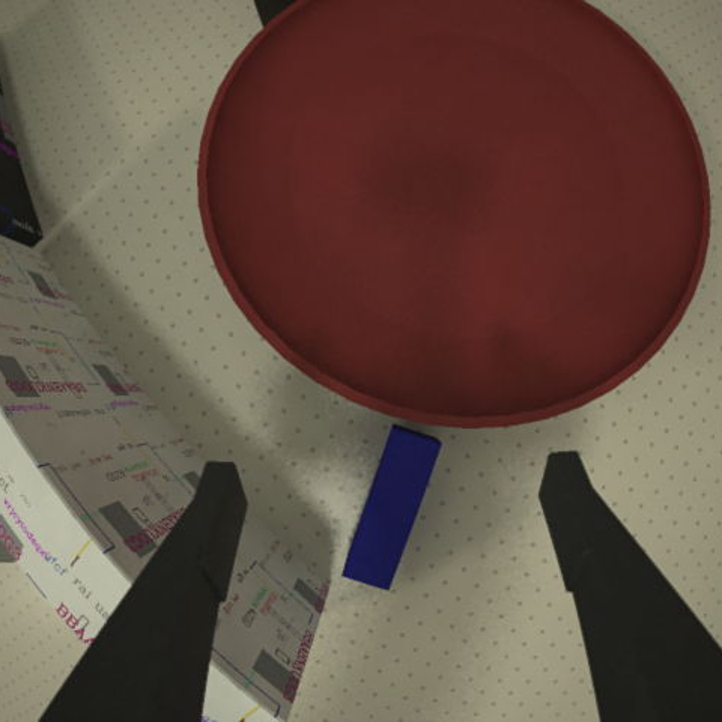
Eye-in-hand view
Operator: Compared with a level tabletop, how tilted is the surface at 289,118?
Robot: Roughly 16 degrees.
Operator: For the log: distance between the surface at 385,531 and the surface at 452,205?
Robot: Roughly 16 centimeters.
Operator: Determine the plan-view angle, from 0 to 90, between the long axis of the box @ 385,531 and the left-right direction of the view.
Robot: Roughly 71 degrees.
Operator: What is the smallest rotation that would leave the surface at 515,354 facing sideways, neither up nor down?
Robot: Roughly 73 degrees.
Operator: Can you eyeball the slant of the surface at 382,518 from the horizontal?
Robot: Roughly 0 degrees.
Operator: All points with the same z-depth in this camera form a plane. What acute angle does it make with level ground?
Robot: Roughly 5 degrees.
